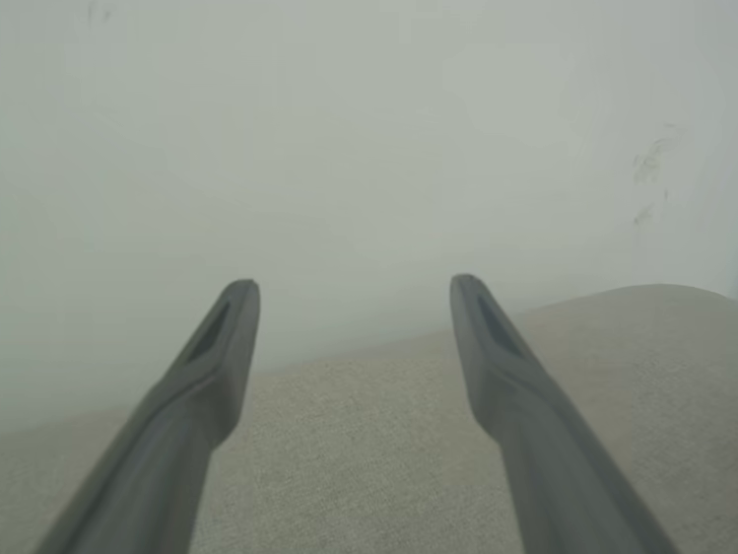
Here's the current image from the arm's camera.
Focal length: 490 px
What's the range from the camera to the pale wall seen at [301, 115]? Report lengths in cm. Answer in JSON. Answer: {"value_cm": 45.4}
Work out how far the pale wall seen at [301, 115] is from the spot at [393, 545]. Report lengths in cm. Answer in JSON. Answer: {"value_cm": 36.5}
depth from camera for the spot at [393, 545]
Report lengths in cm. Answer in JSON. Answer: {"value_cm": 23.4}
